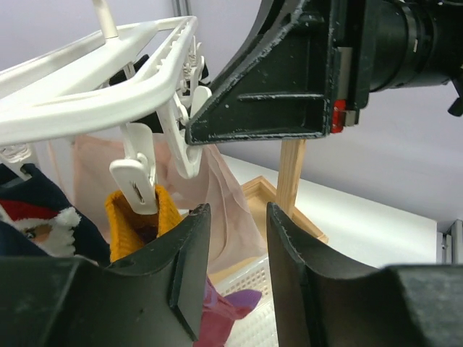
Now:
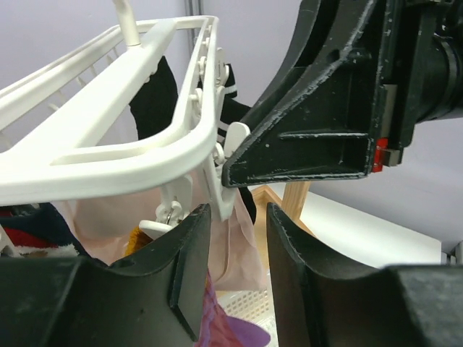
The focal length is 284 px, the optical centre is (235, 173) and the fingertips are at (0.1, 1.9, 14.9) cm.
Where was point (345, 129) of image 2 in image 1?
[304, 91]
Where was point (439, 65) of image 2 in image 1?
[398, 29]
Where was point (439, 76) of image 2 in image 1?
[398, 40]
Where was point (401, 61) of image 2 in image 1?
[357, 25]
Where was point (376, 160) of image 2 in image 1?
[335, 121]
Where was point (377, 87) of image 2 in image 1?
[330, 49]
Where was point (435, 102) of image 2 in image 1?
[396, 66]
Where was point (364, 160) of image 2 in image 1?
[322, 120]
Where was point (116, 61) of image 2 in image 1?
[96, 50]
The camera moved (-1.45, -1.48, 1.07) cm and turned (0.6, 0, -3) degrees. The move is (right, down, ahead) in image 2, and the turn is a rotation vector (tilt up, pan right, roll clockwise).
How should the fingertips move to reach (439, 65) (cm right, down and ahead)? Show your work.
Same point in image 1: (398, 29)
Lens distortion: small
Corrected for the turn = (398, 29) rotated by (-0.6, 0, 3) degrees = (404, 41)
Parallax in x = 404 - 439 = -35 px
Pixels from centre = 404 - 235 = 169 px
Depth = (focal length * move right - pixels from centre * move ahead) / parallax = (284 * (-1.45) - 169 * 1.07) / (-35) = (-411.8 - 180.83) / (-35) = -592.63 / (-35) = 16.9 cm
Right of the camera ~ 12.4 cm
Down from the camera ~ -6.6 cm
Offset = (right, down, depth) - fingertips = (12.4, -6.6, 16.9) - (0.1, 1.9, 14.9) = (12.3, -8.5, 2.0) cm
Would closing now pinch that exact spot? no
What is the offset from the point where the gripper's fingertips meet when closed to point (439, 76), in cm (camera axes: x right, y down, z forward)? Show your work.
Same point in image 1: (398, 40)
Lens distortion: small
Corrected for the turn = (398, 40) rotated by (-0.6, 0, 3) degrees = (404, 52)
Parallax in x = 404 - 439 = -35 px
Pixels from centre = 404 - 235 = 169 px
Depth = (focal length * move right - pixels from centre * move ahead) / parallax = (284 * (-1.45) - 169 * 1.07) / (-35) = (-411.8 - 180.83) / (-35) = -592.63 / (-35) = 16.9 cm
Right of the camera ~ 12.4 cm
Down from the camera ~ -5.9 cm
Offset = (right, down, depth) - fingertips = (12.4, -5.9, 16.9) - (0.1, 1.9, 14.9) = (12.3, -7.8, 2.0) cm
Would closing now pinch that exact spot? no
